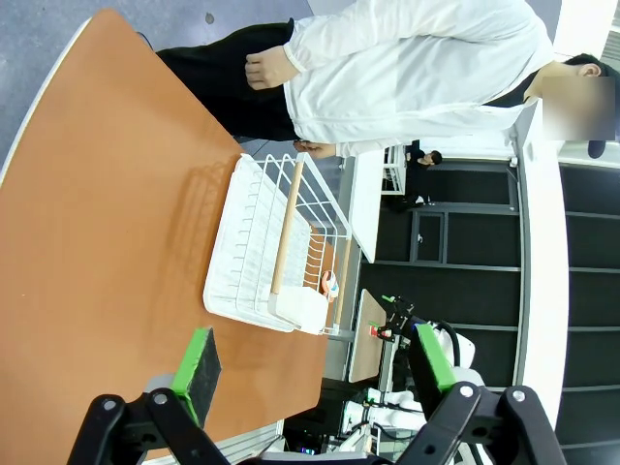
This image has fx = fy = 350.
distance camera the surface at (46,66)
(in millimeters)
846
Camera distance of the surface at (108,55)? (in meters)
0.355
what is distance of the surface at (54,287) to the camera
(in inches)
12.3
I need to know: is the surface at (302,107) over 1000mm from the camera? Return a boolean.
False
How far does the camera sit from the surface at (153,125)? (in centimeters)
45.3
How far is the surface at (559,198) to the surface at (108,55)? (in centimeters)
364.3
